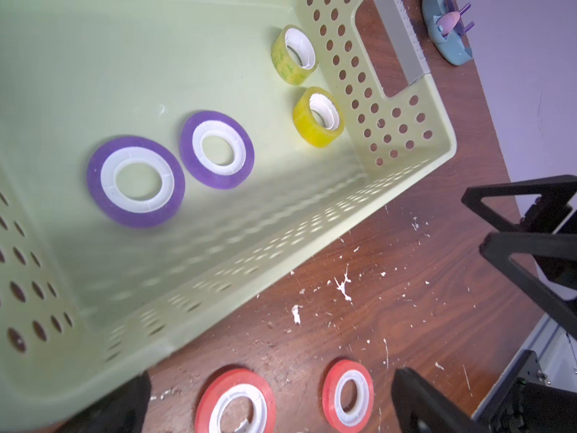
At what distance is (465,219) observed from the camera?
1.318 ft

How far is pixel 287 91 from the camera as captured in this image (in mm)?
242

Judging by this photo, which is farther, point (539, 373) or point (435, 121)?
point (539, 373)

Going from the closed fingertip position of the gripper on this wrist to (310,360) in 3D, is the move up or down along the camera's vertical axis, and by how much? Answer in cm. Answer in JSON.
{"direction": "down", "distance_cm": 5.5}

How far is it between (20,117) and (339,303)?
0.820 ft

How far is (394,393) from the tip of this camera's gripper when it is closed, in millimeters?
46

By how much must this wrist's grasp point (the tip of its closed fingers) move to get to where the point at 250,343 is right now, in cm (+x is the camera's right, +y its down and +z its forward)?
(-2.1, 3.1, 7.9)

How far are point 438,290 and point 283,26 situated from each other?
0.338m

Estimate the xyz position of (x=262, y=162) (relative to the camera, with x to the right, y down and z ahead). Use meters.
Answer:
(-0.023, -0.042, 0.207)

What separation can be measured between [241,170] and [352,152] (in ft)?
0.460

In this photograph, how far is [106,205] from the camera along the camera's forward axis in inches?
5.23

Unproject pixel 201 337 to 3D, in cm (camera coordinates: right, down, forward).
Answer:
(-5.8, 7.5, 15.2)

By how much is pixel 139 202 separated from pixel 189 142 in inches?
2.10

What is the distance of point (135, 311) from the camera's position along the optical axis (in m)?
0.132

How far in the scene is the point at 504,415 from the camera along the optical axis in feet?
1.072

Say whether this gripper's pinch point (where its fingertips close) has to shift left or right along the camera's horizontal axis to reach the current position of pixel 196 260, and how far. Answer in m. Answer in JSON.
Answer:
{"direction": "left", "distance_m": 0.057}

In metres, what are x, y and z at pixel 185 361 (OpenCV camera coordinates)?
(-0.066, 0.086, 0.144)

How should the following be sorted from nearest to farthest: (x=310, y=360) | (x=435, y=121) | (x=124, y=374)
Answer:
(x=124, y=374) → (x=310, y=360) → (x=435, y=121)

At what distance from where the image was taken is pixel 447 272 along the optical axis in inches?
13.35

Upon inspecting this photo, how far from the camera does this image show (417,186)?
1.121 ft

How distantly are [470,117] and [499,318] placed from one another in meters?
0.342

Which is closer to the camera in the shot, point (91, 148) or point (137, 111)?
point (91, 148)

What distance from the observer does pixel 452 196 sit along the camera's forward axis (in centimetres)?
39.2

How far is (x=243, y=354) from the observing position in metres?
0.165

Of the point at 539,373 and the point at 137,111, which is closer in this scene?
the point at 137,111

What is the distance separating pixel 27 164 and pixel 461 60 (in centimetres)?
63.8

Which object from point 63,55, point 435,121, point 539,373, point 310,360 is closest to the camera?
point 63,55
